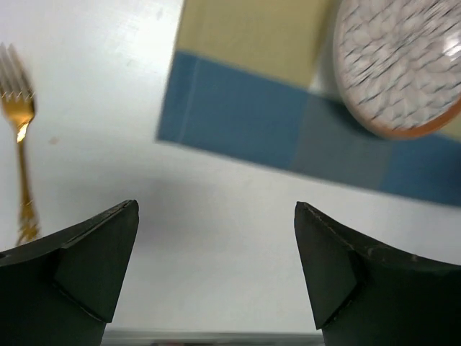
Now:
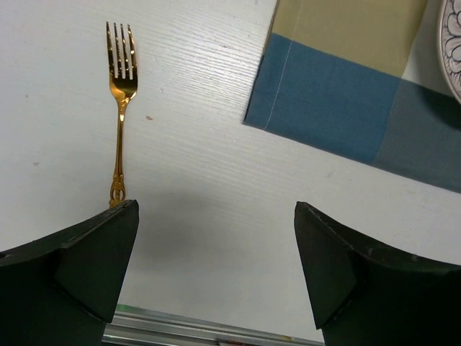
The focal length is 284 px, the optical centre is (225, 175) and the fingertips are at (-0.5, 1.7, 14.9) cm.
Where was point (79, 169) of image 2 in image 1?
out of view
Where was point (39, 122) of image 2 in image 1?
out of view
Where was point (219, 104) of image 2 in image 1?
[128, 123]
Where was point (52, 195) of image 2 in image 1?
out of view
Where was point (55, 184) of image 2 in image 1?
out of view
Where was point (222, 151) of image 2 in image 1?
[138, 169]
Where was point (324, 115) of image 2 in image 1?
[238, 127]
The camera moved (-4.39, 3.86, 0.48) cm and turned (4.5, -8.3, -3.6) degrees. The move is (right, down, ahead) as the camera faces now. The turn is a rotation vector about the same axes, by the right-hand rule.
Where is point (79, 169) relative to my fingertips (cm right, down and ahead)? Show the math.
In image 1: out of view, so can't triangulate
Depth ≈ 28.2 cm
Right of the camera = (x − centre x) × depth ÷ focal length = (79 − 225) × 28.2 ÷ 284 = -14.5 cm
Down from the camera = (y − centre y) × depth ÷ focal length = (169 − 175) × 28.2 ÷ 284 = -0.6 cm
Offset = (right, down, depth) − fingertips = (-14.5, -0.6, 28.2) − (-0.5, 1.7, 14.9) = (-14.0, -2.3, 13.3) cm
Is that point where the fingertips would close? no
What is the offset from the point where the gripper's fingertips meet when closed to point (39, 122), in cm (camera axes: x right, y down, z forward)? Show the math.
In image 1: out of view, so can't triangulate
Depth ≈ 27.0 cm
Right of the camera ≈ -17.9 cm
Down from the camera ≈ -5.1 cm
Offset = (right, down, depth) − fingertips = (-17.9, -5.1, 27.0) − (-0.5, 1.7, 14.9) = (-17.4, -6.8, 12.1) cm
Is that point where the fingertips would close? no
